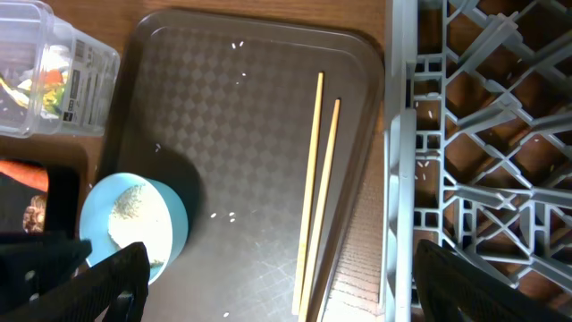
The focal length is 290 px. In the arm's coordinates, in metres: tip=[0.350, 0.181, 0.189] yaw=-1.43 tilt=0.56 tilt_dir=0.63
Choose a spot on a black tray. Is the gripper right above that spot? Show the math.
Black tray: pixel (209, 125)
Spot straight below the gripper: (340, 207)
Offset right in the picture ~ -0.143 m
Offset up in the picture ~ 0.085 m
Picture right, in the arm's axes = (cos(yaw), sin(yaw)) = (cos(-1.43), sin(-1.43)) = (0.140, -0.990)
Picture up, in the arm's axes = (-sin(yaw), cos(yaw)) = (0.990, 0.140)
Move = offset right * picture right + offset up * picture up = -0.143 * (0.140, -0.990) + 0.085 * (0.990, 0.140) = (0.064, 0.153) m
New position = tip + move = (0.350, 0.181) + (0.064, 0.153) = (0.414, 0.334) m
Distance to move = sqrt(0.064**2 + 0.153**2) = 0.166 m
Lined up (within 0.02 m)? 0.166 >= 0.02, so no
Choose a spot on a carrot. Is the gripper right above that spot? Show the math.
Carrot: pixel (30, 174)
Spot straight below the gripper: (340, 207)
Offset right in the picture ~ -0.387 m
Offset up in the picture ~ 0.029 m
Picture right, in the arm's axes = (cos(yaw), sin(yaw)) = (cos(-1.43), sin(-1.43)) = (0.140, -0.990)
Picture up, in the arm's axes = (-sin(yaw), cos(yaw)) = (0.990, 0.140)
Move = offset right * picture right + offset up * picture up = -0.387 * (0.140, -0.990) + 0.029 * (0.990, 0.140) = (-0.025, 0.387) m
New position = tip + move = (0.350, 0.181) + (-0.025, 0.387) = (0.325, 0.568) m
Distance to move = sqrt((-0.025)**2 + 0.387**2) = 0.388 m
Lined up (within 0.02 m)? 0.388 >= 0.02, so no
